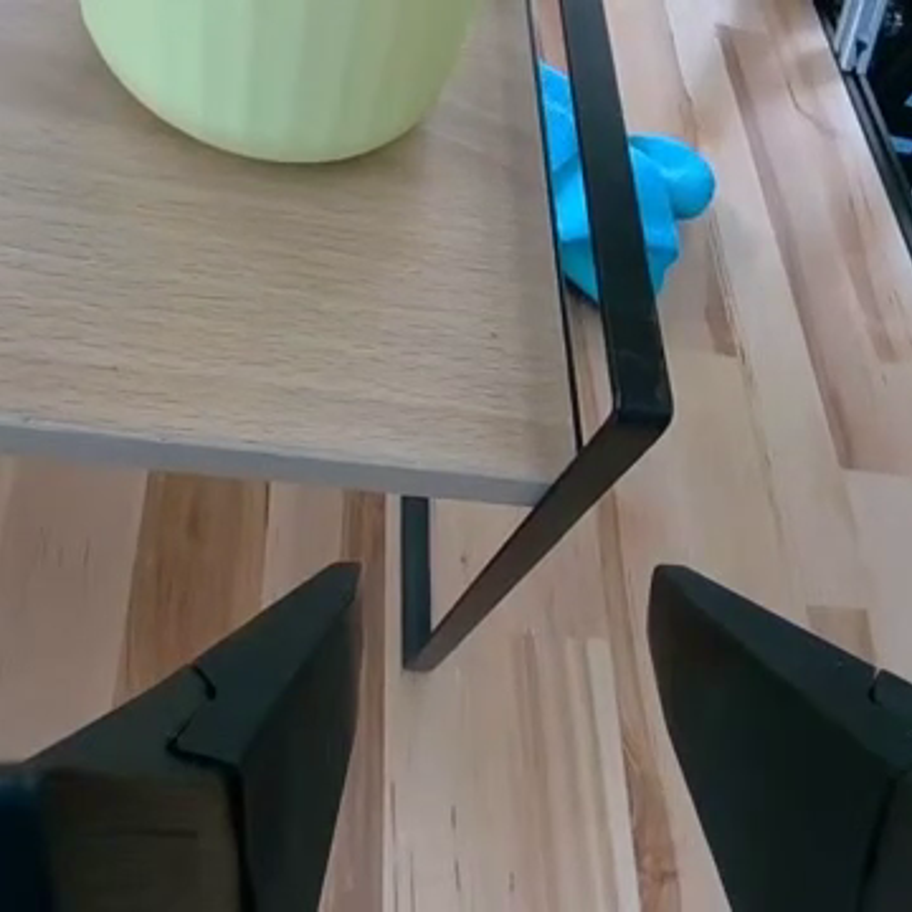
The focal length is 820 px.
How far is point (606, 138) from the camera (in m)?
0.166
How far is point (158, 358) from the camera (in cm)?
15.6
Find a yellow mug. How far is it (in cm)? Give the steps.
Position in the image: (297, 79)
Opposite edges: (122, 81), (444, 81)
Span in the image = 444 - 122 = 322 px
True span ~ 6.7 cm
Distance = focal length * true span / span in the image = 820 * 6.7 / 322 = 17.1 cm
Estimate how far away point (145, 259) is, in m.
0.165
